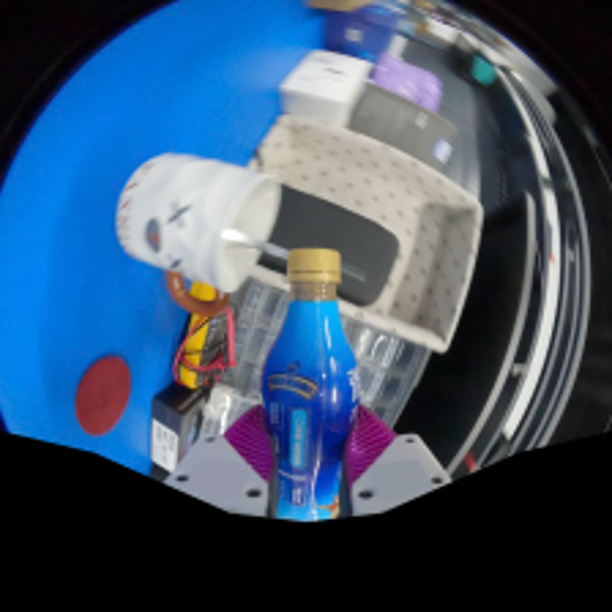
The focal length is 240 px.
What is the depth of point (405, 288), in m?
0.365
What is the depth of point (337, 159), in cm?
35.0
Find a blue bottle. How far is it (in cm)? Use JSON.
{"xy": [310, 411], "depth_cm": 10.1}
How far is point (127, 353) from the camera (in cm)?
17.5
